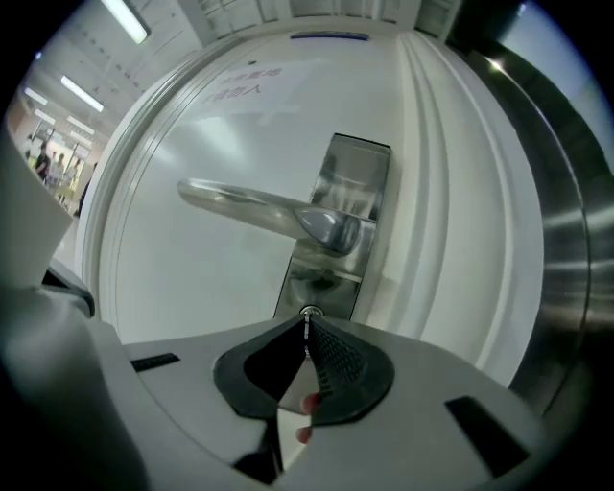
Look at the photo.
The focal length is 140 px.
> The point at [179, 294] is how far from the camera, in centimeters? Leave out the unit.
14.7
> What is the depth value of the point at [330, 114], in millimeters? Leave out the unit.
153
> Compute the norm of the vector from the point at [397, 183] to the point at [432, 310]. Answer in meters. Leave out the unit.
0.119
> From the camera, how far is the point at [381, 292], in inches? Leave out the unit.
4.4
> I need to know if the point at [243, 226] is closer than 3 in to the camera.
Nope
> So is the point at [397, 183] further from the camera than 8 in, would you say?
Nope
